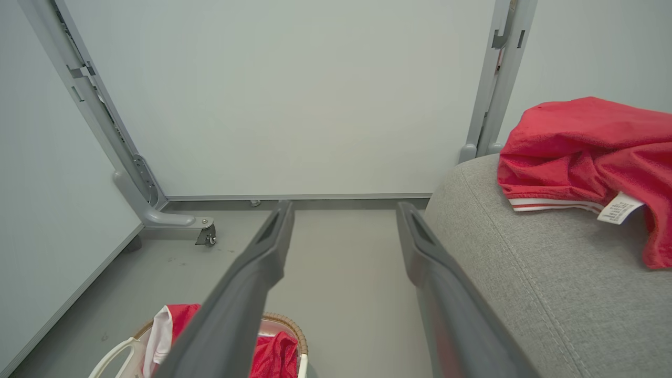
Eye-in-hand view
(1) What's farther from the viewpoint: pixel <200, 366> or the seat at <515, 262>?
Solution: seat at <515, 262>
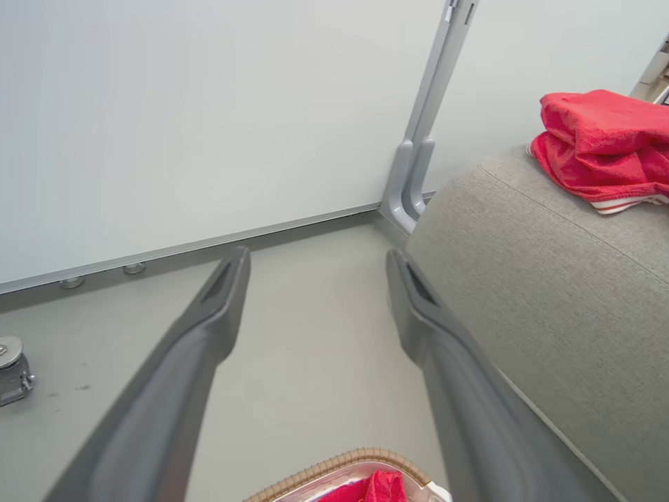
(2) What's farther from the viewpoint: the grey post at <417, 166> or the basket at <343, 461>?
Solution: grey post
